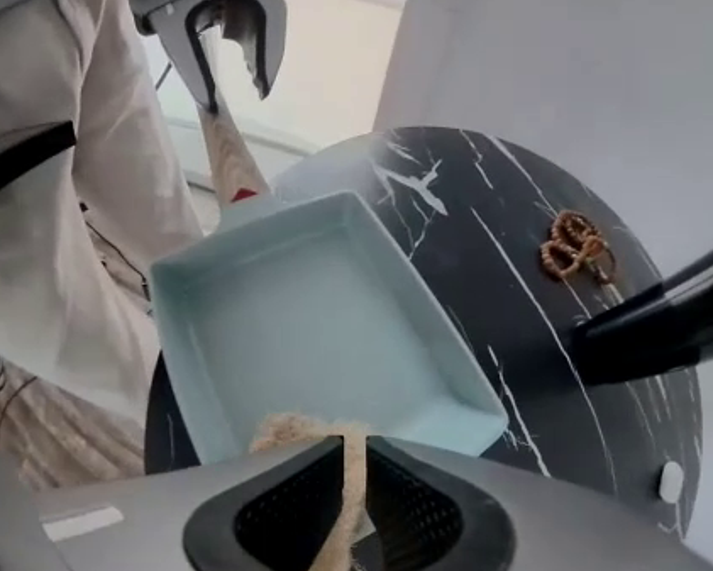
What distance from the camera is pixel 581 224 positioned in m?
0.286

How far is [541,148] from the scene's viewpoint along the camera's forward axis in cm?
53.0

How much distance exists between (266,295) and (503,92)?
665mm

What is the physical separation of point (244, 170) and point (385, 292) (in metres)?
0.139

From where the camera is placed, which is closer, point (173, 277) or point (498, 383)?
point (173, 277)

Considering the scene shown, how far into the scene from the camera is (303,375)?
159 millimetres

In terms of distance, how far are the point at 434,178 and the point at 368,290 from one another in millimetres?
170

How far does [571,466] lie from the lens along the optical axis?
153mm

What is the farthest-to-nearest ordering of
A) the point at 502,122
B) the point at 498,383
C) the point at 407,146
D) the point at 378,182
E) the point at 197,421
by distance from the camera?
1. the point at 502,122
2. the point at 407,146
3. the point at 378,182
4. the point at 498,383
5. the point at 197,421

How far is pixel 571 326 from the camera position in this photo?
0.720 feet

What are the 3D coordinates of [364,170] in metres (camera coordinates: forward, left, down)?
(0.265, -0.009, -0.123)

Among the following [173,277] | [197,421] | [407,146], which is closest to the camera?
[197,421]

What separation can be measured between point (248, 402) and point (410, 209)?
21.8 centimetres

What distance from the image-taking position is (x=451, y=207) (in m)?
0.260

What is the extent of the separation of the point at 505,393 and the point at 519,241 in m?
0.169

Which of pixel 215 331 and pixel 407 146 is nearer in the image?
pixel 215 331

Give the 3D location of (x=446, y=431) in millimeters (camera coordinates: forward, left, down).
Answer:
(145, -59, 93)

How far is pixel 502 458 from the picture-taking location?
152 mm

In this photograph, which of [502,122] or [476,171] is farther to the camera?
[502,122]

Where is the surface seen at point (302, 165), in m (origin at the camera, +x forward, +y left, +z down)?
(0.255, 0.056, -0.126)

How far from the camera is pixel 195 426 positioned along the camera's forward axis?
114 millimetres

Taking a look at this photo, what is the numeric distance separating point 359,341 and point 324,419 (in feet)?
0.190

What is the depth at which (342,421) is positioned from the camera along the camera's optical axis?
0.149 metres
